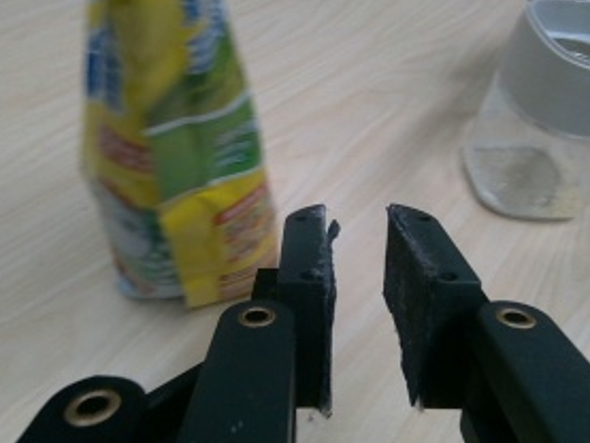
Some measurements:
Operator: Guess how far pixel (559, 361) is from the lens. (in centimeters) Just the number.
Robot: 5.9
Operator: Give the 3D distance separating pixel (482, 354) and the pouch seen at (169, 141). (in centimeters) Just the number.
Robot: 10.3
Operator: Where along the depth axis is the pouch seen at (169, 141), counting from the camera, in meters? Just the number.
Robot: 0.135
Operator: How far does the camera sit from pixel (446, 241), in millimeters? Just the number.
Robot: 87
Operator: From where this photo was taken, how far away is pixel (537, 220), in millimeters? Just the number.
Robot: 276
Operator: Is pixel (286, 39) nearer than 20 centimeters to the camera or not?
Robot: No.
